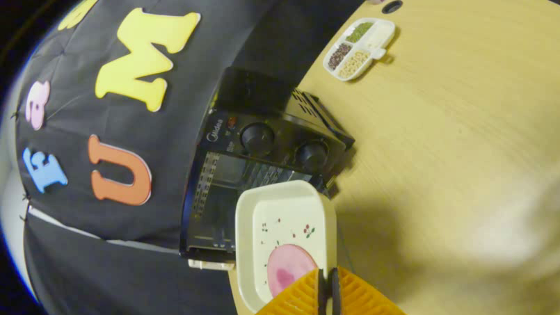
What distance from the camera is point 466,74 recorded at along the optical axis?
16.1 centimetres

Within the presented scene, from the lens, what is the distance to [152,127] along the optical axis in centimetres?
65.4

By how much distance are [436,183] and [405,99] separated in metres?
0.13

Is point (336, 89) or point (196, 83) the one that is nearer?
point (336, 89)

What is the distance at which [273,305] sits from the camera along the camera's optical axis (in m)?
0.09

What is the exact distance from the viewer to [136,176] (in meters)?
0.75

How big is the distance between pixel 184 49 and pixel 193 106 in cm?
20.4

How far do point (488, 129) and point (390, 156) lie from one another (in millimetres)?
123

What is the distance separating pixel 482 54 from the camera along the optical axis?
0.461ft

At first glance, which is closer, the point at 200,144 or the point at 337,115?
the point at 200,144

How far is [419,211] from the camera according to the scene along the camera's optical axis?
0.18 m

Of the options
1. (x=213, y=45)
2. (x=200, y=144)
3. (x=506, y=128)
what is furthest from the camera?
(x=213, y=45)

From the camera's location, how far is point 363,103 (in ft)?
1.01

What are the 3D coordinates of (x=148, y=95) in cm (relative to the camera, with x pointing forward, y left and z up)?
(58.3, 42.1, 22.8)

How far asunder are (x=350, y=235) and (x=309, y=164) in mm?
116

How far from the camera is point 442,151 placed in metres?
0.18

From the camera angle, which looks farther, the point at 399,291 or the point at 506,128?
the point at 399,291

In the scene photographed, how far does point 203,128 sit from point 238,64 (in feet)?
1.42

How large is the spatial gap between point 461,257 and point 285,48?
63.4cm

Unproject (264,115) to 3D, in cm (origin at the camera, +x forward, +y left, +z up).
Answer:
(23.5, 1.7, 5.1)

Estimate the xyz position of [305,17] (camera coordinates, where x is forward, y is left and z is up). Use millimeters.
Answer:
(489, -42, 437)

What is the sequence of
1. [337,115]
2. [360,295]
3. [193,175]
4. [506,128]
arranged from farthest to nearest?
1. [337,115]
2. [193,175]
3. [506,128]
4. [360,295]

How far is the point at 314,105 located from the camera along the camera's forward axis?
0.37m
